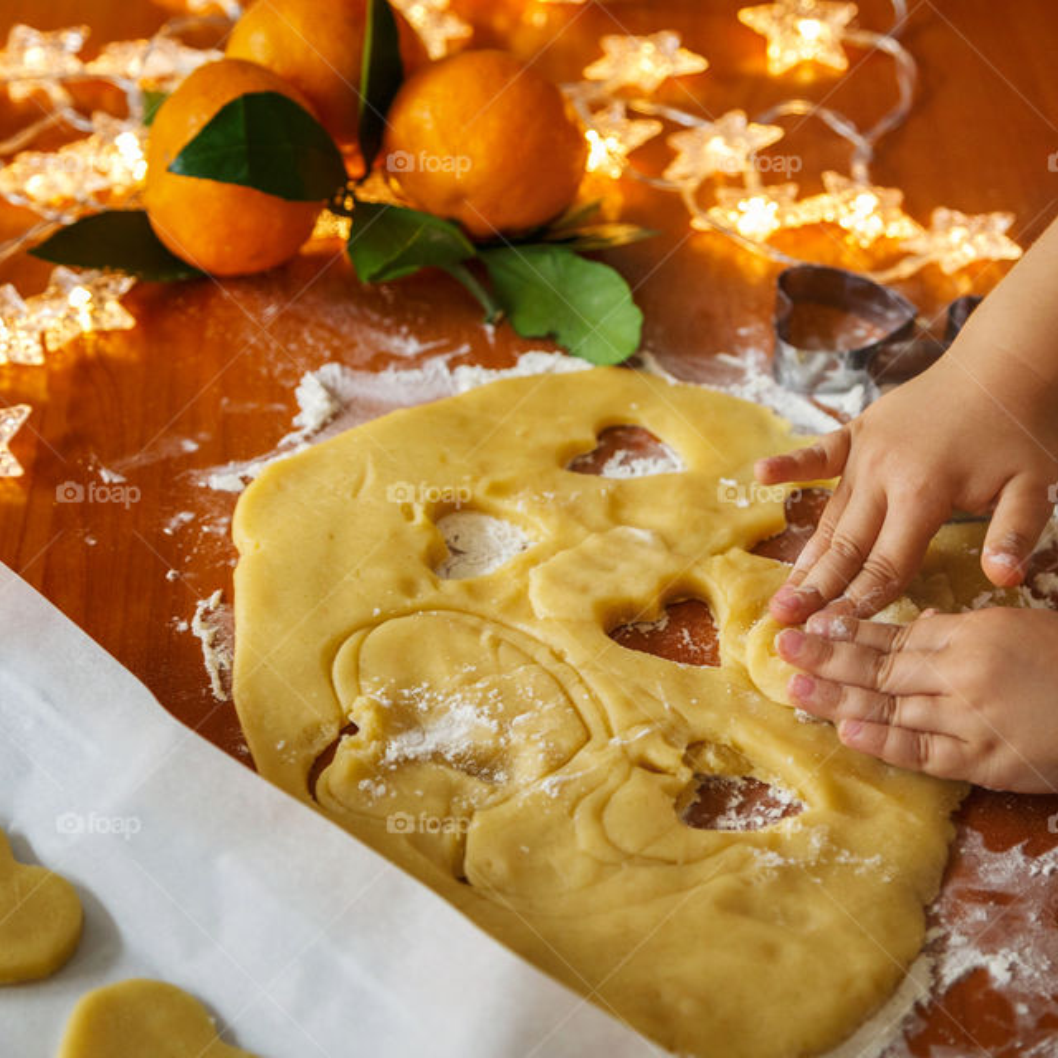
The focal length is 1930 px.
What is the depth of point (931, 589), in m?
0.701
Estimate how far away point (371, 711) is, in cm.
64.1
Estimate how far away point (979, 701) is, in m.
0.640
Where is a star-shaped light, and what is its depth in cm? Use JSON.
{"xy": [78, 169], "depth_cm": 82.5}
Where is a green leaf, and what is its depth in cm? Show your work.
Position in the image: (265, 149)
Edge pixels: (190, 139), (341, 161)
Apparent size = √((341 - 190)² + (161 - 139)²) = 153 px
Real size ≈ 5.8 cm
Distance = focal length × real size / apparent size = 1930 × 5.8 / 153 = 73.2 cm
